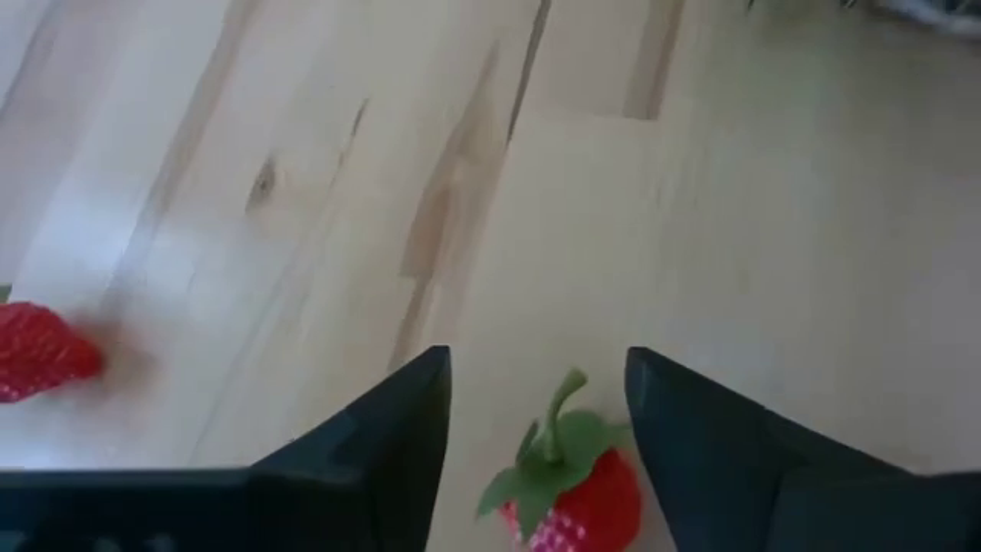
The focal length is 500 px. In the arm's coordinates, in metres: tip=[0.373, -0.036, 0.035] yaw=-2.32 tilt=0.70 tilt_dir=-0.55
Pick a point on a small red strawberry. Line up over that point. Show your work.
Small red strawberry: pixel (570, 494)
Spot straight below the gripper: (549, 384)
Gap right in the image: about 0.005 m
Gap up in the image: about -0.027 m
Image right, in the arm's axes = (cos(yaw), sin(yaw)) = (cos(-2.32), sin(-2.32)) = (-0.681, -0.732)
Image up, in the arm's axes = (-sin(yaw), cos(yaw)) = (0.732, -0.681)
Move = gap right * image right + gap up * image up = 0.005 * (-0.681, -0.732) + (-0.027) * (0.732, -0.681) = (-0.023, 0.015) m
New position = tip + move = (0.373, -0.036) + (-0.023, 0.015) = (0.350, -0.021) m
Distance to move = sqrt((-0.023)^2 + 0.015^2) = 0.027 m
Lined up before moving (within 0.02 m)? 0.027 >= 0.02, so no
